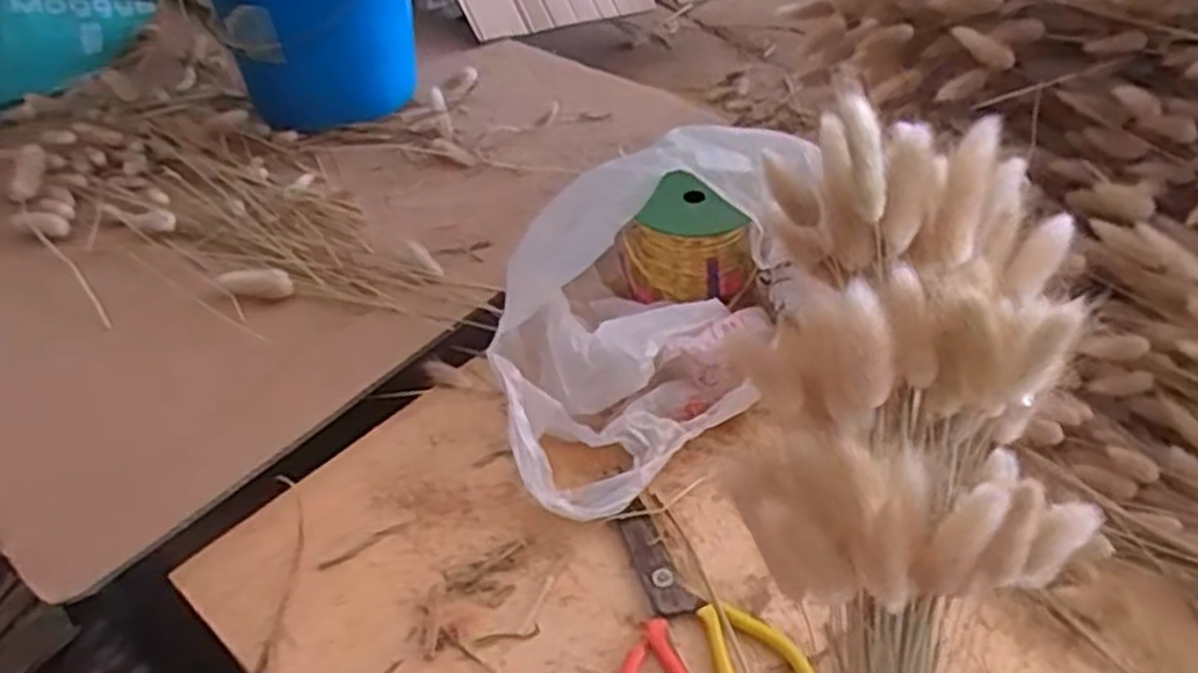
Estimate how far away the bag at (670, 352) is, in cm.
55.4
